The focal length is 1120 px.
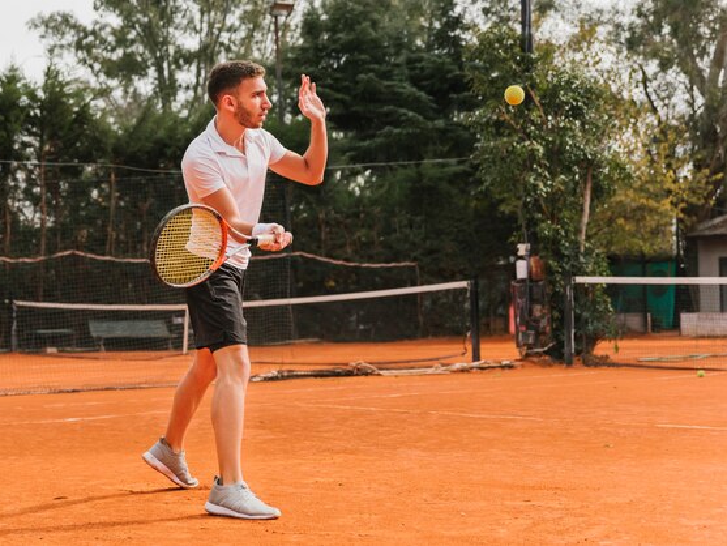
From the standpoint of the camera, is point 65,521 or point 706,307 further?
point 706,307

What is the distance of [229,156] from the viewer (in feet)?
15.5

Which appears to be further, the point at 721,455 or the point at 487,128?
the point at 487,128

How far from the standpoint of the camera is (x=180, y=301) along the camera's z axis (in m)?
22.4

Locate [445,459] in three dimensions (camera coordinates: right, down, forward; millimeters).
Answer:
(448, 1014, 6105)

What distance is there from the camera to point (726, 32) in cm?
2821

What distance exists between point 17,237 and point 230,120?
58.4 feet

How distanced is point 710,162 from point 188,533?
2665 centimetres

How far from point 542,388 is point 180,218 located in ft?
24.4

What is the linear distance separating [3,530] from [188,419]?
43.7 inches

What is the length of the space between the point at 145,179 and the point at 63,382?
8325 mm

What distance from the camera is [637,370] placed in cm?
1453

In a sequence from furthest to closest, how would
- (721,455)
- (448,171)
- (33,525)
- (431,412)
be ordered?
(448,171) > (431,412) > (721,455) > (33,525)

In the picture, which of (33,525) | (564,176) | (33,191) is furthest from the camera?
(33,191)

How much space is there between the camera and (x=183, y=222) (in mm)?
4633

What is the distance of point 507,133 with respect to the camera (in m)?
16.3

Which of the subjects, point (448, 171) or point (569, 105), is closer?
point (569, 105)

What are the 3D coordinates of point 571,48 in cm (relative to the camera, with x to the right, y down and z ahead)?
(413, -446, 2233)

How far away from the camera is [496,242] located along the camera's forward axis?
26334mm

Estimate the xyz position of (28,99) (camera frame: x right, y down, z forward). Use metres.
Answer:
(-7.12, -3.67, 23.63)

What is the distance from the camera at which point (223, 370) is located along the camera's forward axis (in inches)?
181

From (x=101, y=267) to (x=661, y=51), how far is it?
1522 centimetres

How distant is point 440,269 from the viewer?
25.5 meters
